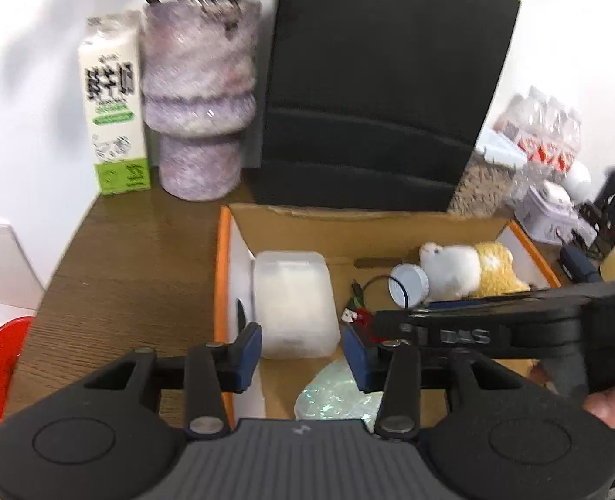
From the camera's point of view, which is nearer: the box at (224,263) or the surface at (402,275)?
box at (224,263)

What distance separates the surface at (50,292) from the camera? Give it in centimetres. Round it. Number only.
25

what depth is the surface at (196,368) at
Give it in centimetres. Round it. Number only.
8

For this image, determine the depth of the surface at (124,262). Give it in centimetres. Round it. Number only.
30

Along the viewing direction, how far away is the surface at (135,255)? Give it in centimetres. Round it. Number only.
31

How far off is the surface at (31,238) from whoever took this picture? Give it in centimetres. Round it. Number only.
52

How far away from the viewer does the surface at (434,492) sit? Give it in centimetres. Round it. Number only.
4

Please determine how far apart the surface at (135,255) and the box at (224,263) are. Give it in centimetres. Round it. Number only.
15

